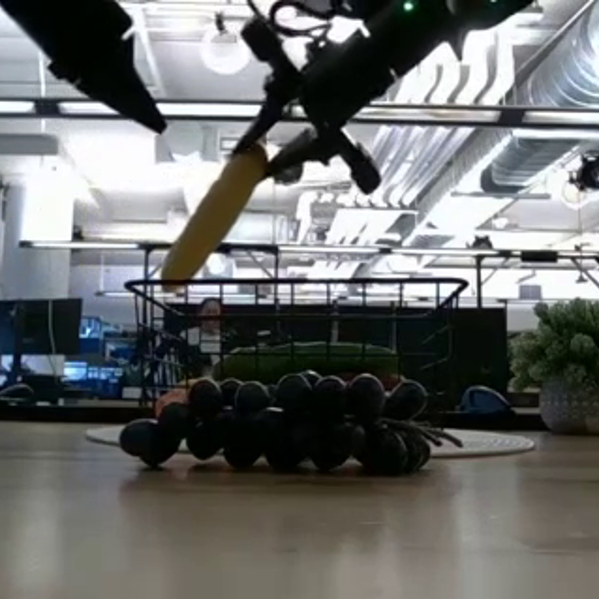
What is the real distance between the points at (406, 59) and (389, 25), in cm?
3.0
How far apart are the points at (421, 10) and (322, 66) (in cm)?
8.9
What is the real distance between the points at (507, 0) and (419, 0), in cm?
7.4
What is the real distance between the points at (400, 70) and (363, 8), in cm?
7.5
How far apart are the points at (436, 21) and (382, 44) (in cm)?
4.4
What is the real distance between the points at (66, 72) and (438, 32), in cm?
29.5
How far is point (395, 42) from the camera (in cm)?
49.9
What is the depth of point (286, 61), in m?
0.53
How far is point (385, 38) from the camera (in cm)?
49.9
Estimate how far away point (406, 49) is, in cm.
50.2
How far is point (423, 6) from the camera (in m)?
0.48
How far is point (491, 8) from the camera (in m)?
0.50
